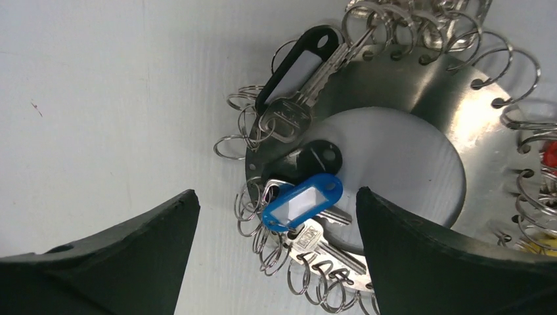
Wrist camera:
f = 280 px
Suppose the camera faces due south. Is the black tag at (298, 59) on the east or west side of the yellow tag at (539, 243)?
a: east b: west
a
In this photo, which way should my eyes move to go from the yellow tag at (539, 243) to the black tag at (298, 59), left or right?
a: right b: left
b
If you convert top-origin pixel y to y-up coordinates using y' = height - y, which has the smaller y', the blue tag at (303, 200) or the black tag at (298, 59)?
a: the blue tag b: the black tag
a
